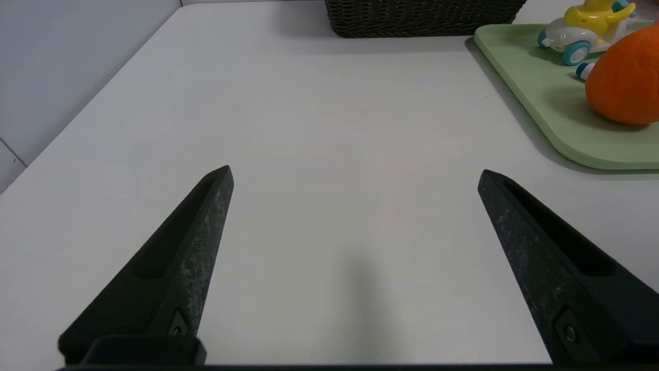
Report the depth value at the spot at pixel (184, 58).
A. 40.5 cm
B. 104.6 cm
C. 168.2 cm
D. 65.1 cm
A.
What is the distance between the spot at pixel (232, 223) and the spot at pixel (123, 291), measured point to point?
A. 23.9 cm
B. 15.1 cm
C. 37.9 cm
B.
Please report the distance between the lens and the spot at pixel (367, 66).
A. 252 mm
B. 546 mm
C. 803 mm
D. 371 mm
D.
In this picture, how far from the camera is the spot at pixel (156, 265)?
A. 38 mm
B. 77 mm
B.
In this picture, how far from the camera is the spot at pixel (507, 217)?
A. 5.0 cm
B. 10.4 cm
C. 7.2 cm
B.
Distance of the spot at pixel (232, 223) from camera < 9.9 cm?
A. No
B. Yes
A.
